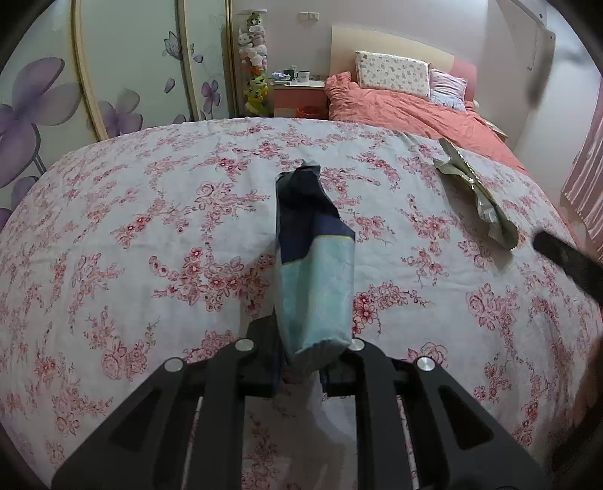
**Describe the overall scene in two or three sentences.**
A black gripper holds a dark blue and pale teal packet above a surface covered in white fabric with a red floral print. Another packet, greenish and silvery, lies to the right. Behind are a bed with pillows, a small bedside cabinet, a string of soft toys and panels decorated with purple flowers.

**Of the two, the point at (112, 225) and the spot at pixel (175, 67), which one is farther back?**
That's the spot at pixel (175, 67).

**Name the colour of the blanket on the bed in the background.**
Coral or salmon pink

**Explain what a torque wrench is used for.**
A torque wrench is used to tighten a nut or bolt to a specific torque.

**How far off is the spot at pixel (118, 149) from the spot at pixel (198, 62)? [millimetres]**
Roughly 1272 mm in a straight line.

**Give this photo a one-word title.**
Bedroom

